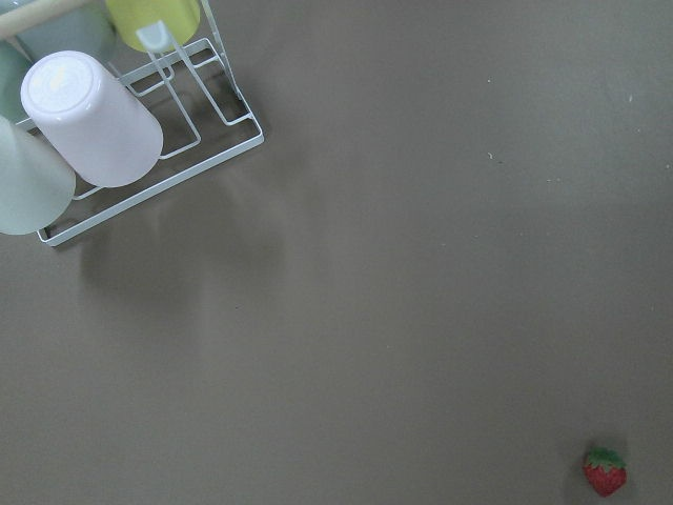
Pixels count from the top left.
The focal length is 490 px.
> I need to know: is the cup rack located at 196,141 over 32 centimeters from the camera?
yes
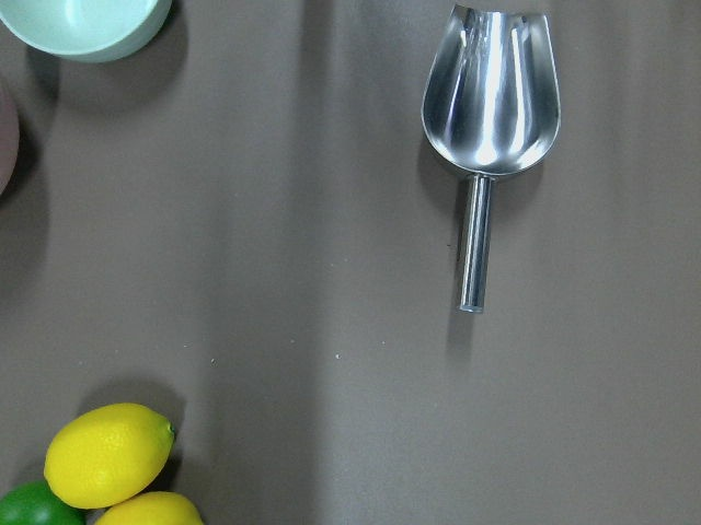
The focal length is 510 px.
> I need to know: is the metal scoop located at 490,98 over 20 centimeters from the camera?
yes
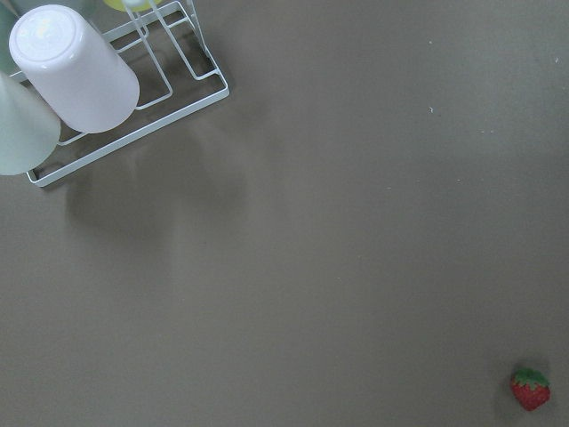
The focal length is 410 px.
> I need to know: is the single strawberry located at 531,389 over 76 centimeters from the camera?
no
